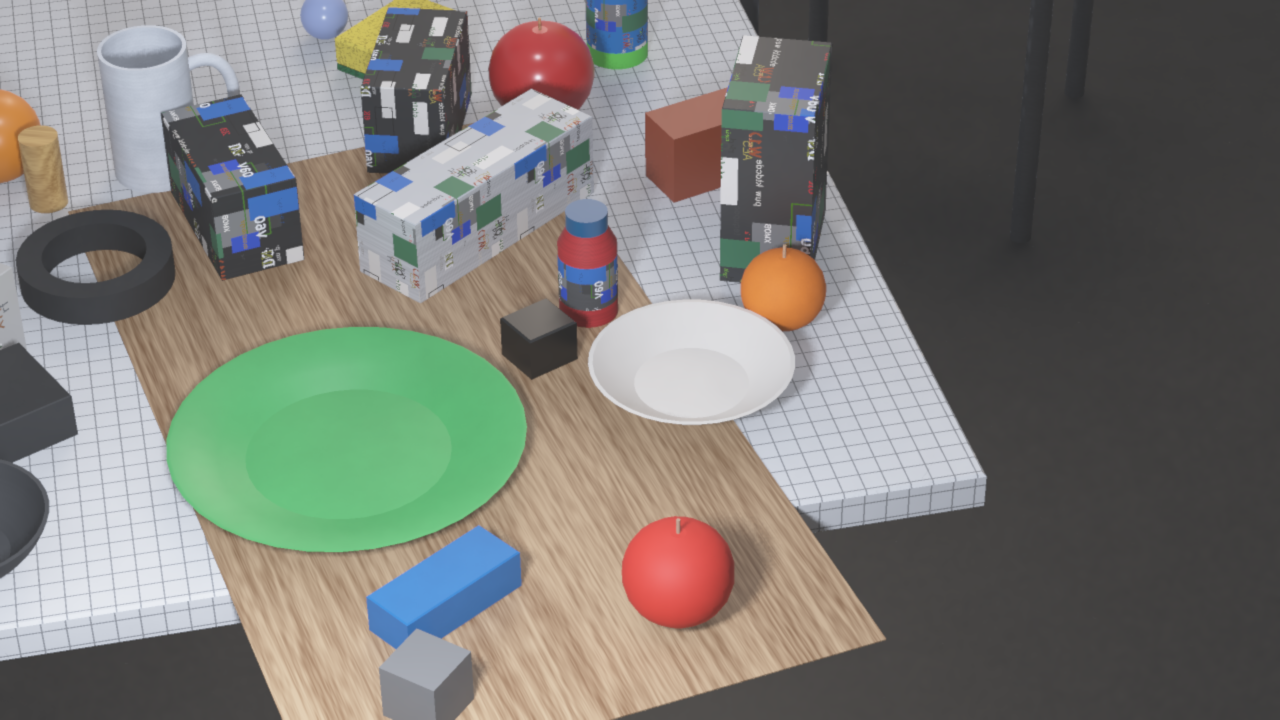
Based on this photo, what's the distance between point <270, 401> and the cylinder seen at <43, 169>? No need to be exact.
The distance is about 0.3 m.
Based on this photo, what's the distance between point <515, 429> and the box seen at <474, 195>? No need to be exact.
The distance is about 0.2 m.
Based on this photo, what's the distance between the block seen at <445, 588> and the mug seen at <147, 92>? No need to be exact.
The distance is about 0.6 m.
Based on this photo, what's the distance between point <582, 163> and point <334, 471>? No need to be exact.
The distance is about 0.4 m.
Based on this photo, what's the distance between point <429, 439> and point <932, 315>? No need to be exact.
The distance is about 1.7 m.
In this picture, how far from the camera is the cylinder seen at <43, 169>? No need to be exact.
Maybe 2.0 m.
Tell me the distance from the camera to the block seen at <445, 588>. No need to be exact.
Estimated at 1.7 m.
What's the z-distance of the box seen at <474, 195> from the camera? No need to be exact.
Roughly 2.0 m.
